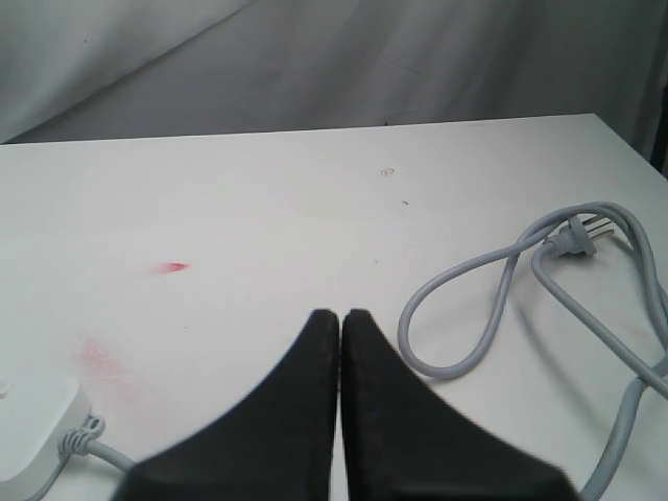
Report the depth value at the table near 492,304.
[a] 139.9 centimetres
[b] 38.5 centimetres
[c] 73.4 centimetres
[b]
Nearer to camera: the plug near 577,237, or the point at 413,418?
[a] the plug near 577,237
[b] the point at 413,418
[b]
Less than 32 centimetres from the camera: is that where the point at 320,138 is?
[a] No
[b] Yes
[a]
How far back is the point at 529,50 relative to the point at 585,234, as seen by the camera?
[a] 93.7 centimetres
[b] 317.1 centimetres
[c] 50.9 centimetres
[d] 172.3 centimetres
[c]
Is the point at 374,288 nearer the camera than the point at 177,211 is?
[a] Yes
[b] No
[a]
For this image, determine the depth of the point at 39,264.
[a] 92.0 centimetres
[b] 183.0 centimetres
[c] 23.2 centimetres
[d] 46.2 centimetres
[d]
